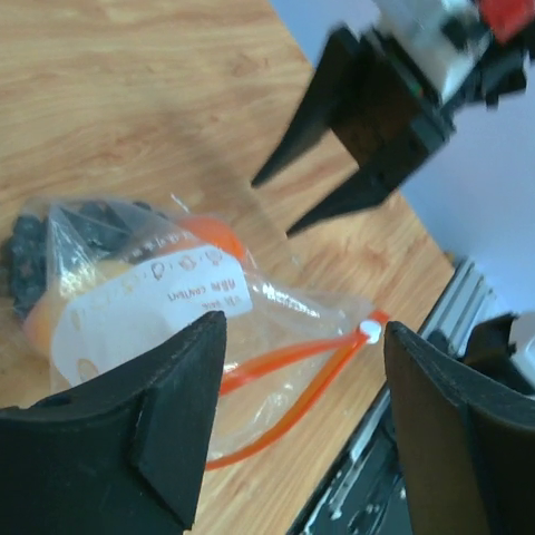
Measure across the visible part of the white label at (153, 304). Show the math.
Actual size ≈ 11.4 cm
Endpoints: (51, 348), (241, 267)
Size in pixels = √((241 − 51)² + (348 − 267)²) = 207 px
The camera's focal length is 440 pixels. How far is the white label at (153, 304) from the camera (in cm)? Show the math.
Distance from the camera = focal length × actual size ÷ size in pixels = 440 × 11.4 ÷ 207 = 24.2 cm
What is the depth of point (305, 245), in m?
0.527
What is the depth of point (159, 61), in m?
0.491
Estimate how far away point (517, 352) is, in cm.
42.5
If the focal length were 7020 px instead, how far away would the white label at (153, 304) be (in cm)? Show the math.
Distance from the camera = focal length × actual size ÷ size in pixels = 7020 × 11.4 ÷ 207 = 386.6 cm
